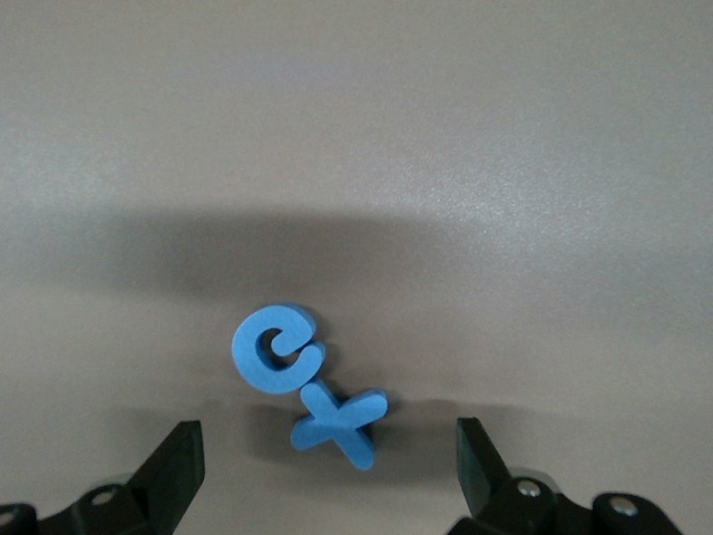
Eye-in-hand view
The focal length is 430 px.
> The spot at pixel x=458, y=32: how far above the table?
0.000 meters.
